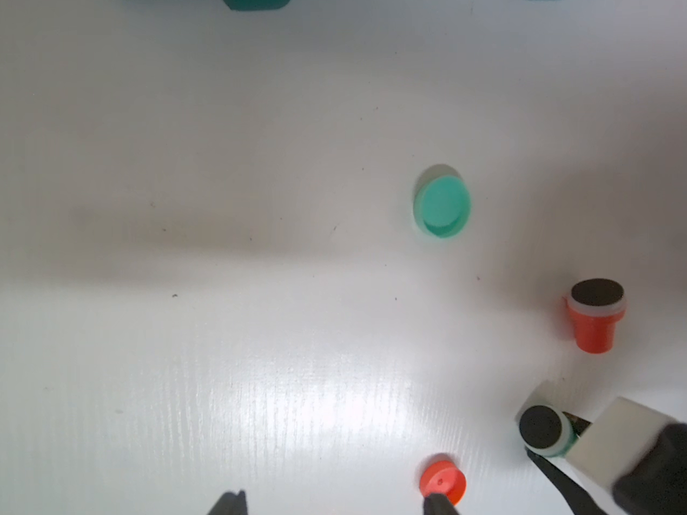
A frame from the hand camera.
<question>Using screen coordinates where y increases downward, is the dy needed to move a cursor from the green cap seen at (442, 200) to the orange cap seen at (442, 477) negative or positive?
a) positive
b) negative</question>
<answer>a) positive</answer>
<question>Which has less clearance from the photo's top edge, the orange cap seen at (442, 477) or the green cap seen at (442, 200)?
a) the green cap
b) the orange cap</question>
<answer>a) the green cap</answer>
